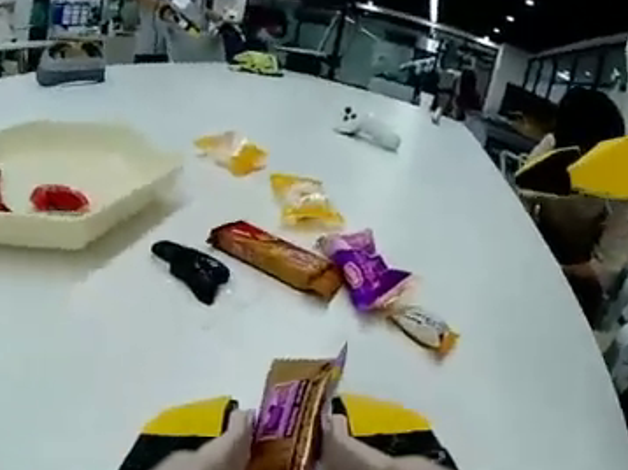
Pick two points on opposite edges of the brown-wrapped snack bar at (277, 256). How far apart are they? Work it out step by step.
Real size ~ 8.6 cm
Edge pixels: (217, 227), (340, 288)
Size in pixels = sqrt((340 - 217)**2 + (288 - 227)**2) = 137 px
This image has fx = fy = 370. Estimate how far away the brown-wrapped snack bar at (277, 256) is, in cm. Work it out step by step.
Depth = focal length * real size / size in pixels = 370 * 8.6 / 137 = 23.2 cm
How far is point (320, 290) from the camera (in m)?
0.211
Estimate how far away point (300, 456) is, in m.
0.092
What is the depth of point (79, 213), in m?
0.233
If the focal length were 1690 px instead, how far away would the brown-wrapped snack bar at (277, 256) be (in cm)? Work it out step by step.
Depth = focal length * real size / size in pixels = 1690 * 8.6 / 137 = 106.1 cm
